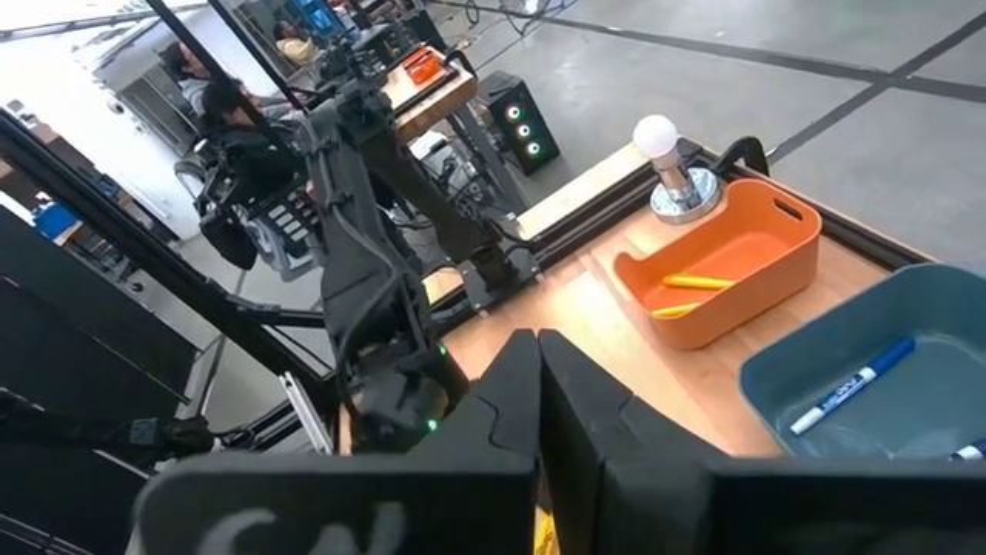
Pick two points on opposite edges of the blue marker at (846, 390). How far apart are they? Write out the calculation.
Actual size ≈ 13.6 cm
Edge pixels: (792, 432), (912, 340)
Apparent size = √((912 - 792)² + (432 - 340)²) = 151 px
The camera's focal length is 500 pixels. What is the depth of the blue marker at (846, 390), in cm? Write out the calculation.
Distance = focal length · actual size / apparent size = 500 · 13.6 / 151 = 45.0 cm
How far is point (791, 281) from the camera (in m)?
0.53
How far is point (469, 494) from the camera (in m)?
0.03
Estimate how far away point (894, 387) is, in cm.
43.3
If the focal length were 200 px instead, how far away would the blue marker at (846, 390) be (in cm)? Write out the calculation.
Distance = focal length · actual size / apparent size = 200 · 13.6 / 151 = 18.0 cm
